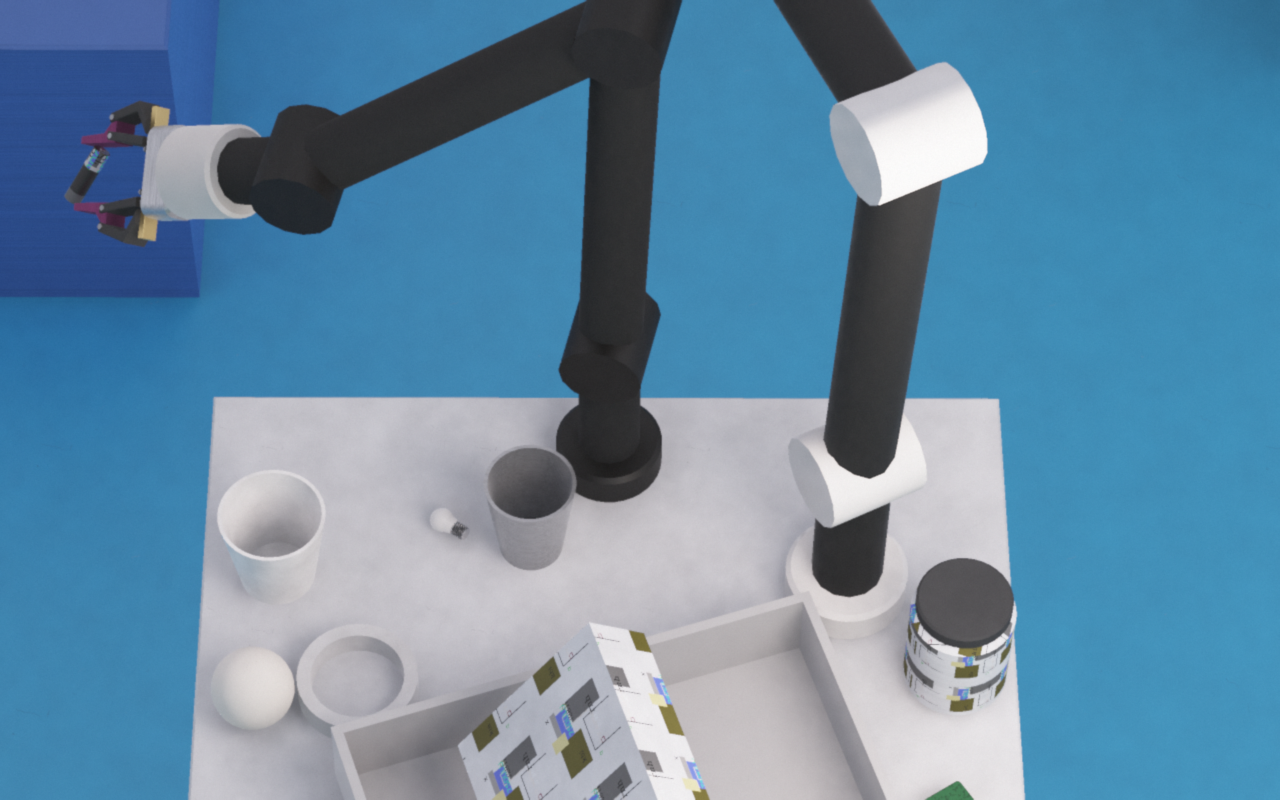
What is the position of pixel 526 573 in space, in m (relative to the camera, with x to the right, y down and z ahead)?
(-0.094, 0.143, 3.461)

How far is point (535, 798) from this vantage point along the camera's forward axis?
3.195 meters

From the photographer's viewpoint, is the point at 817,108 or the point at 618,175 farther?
the point at 817,108

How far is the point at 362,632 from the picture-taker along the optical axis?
339.9cm

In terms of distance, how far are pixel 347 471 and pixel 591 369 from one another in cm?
27.6

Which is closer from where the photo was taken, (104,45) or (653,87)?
(653,87)

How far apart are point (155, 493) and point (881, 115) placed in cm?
176.7

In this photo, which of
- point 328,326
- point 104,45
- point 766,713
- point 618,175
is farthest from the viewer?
point 328,326

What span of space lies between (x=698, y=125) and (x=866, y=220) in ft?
5.925

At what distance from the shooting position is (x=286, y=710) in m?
3.351

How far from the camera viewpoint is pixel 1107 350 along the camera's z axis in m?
4.603

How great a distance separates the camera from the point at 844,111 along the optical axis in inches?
114.05

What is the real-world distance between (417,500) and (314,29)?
1454mm

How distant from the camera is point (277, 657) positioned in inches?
131.89

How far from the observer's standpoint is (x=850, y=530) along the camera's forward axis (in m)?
3.328

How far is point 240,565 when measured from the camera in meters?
3.392

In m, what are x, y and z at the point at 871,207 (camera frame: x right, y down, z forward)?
(0.164, -0.136, 2.962)
